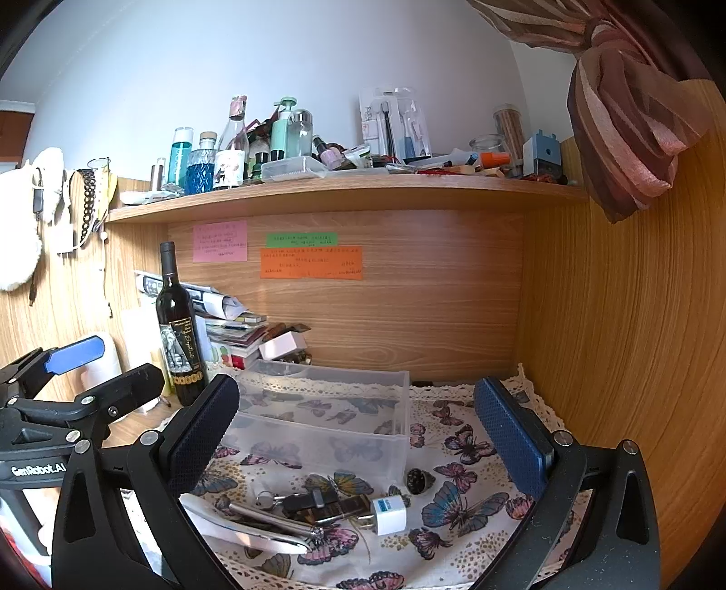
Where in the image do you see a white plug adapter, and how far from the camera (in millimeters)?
[389,508], 206 millimeters

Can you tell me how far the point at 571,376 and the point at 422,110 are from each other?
1.607ft

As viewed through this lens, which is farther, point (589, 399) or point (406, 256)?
point (406, 256)

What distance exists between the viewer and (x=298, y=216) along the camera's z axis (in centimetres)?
51.1

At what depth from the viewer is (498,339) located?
0.507m

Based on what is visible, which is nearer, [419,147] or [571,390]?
[571,390]

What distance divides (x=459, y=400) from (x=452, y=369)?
0.098 meters

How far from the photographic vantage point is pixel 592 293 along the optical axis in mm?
250

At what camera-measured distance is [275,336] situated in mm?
496

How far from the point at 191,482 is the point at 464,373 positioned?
0.550 m

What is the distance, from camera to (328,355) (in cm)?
56.2

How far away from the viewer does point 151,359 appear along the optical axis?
42.7cm

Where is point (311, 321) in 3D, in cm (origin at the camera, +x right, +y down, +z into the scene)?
(-9.0, 4.0, 55.3)

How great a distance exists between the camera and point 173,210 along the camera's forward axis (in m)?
0.331

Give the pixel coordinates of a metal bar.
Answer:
(272, 518)

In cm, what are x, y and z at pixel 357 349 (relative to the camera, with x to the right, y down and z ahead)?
(0.2, 9.5, 55.2)

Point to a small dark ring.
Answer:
(419, 479)

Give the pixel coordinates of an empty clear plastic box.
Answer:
(327, 418)

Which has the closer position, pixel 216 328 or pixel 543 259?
pixel 543 259

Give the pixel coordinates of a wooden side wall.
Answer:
(635, 363)

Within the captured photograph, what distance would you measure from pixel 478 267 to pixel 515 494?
0.390 meters

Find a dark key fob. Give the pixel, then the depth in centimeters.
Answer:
[313,499], 23.9 centimeters

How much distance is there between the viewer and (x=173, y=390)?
0.450m
